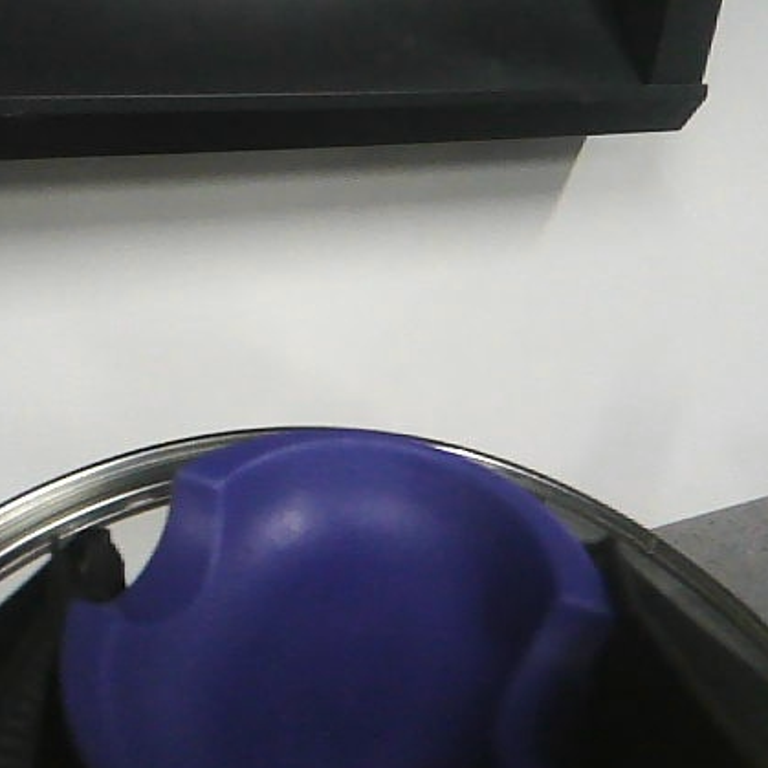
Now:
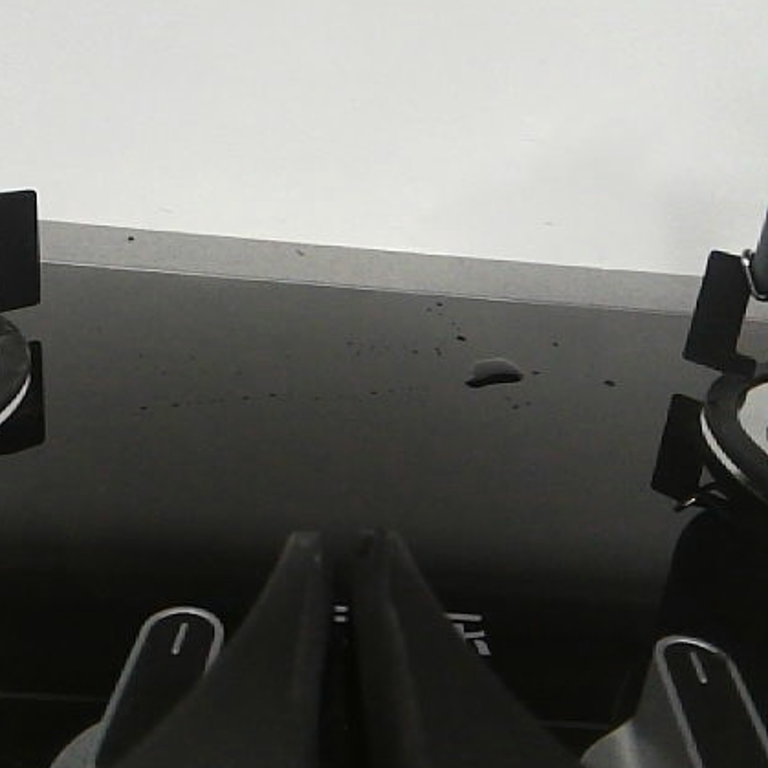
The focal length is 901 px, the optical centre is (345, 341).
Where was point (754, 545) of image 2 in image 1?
out of view
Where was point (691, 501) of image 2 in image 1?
out of view
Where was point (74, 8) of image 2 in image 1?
out of view
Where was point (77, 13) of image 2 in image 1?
out of view
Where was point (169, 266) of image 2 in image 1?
out of view
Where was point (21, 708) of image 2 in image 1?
out of view
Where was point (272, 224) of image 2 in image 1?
out of view
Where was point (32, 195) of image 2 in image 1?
out of view
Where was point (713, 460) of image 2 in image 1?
out of view
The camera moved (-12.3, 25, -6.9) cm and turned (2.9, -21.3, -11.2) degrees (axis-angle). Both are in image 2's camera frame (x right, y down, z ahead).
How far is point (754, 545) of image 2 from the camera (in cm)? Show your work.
Match in image 1: out of view, so can't triangulate
Depth ≈ 29.4 cm
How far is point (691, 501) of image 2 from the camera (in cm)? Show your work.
Match in image 1: out of view, so can't triangulate
Depth ≈ 31.6 cm
